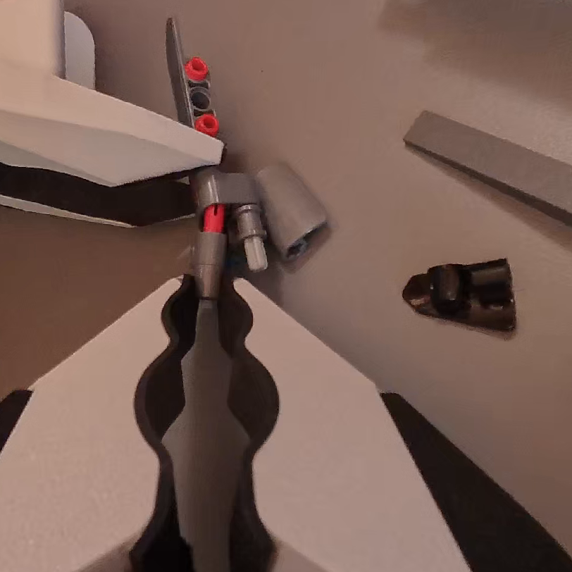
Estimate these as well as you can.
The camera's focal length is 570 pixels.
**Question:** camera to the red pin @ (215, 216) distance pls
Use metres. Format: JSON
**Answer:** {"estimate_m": 0.142}

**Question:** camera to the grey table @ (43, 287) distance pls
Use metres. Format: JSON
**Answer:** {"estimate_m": 0.196}

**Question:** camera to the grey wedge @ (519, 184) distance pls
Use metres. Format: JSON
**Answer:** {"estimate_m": 0.124}

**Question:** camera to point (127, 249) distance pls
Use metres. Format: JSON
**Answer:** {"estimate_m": 0.180}

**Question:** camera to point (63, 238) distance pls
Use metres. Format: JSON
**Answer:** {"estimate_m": 0.196}

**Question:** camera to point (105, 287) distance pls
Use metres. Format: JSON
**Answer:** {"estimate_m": 0.182}

